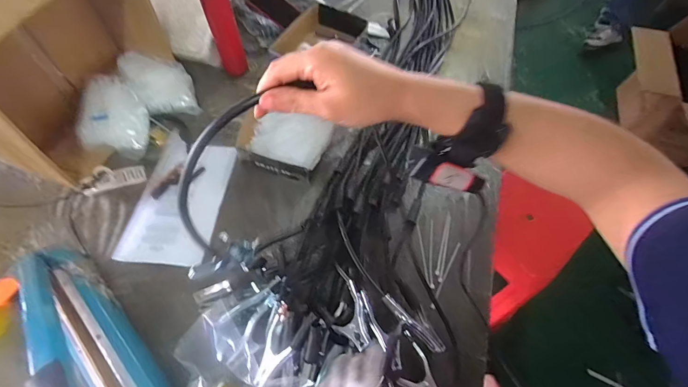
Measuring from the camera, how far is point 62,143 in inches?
32.43

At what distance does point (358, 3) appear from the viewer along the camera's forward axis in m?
1.174

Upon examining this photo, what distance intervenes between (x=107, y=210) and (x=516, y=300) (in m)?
1.090

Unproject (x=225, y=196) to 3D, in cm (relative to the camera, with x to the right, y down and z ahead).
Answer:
(-25.4, 0.6, 76.2)

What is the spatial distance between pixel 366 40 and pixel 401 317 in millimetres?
777

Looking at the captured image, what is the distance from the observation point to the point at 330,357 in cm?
58.7

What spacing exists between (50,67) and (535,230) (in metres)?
1.198

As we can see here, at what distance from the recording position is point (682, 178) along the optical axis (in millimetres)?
278

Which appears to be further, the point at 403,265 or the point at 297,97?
the point at 403,265

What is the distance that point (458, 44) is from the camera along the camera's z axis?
106.8 cm

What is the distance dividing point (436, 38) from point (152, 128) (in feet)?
2.662

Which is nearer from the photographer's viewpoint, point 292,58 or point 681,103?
point 292,58

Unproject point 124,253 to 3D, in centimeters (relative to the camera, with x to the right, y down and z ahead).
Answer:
(-43.1, 11.8, 70.0)

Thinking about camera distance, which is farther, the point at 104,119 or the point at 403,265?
the point at 104,119

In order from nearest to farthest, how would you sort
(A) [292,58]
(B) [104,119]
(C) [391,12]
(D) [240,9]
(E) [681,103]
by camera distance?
(A) [292,58], (B) [104,119], (D) [240,9], (C) [391,12], (E) [681,103]

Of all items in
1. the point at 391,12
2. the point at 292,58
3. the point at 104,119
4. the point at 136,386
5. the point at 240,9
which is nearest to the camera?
the point at 292,58

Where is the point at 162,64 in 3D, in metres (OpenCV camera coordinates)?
(-0.459, -0.325, 0.907)

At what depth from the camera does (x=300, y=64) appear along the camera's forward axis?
279mm

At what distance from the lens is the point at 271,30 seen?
98.0cm

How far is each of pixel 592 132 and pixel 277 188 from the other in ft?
1.996

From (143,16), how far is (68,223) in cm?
50.4

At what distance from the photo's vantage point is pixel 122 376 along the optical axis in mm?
535

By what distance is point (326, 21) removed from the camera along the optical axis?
40.01 inches
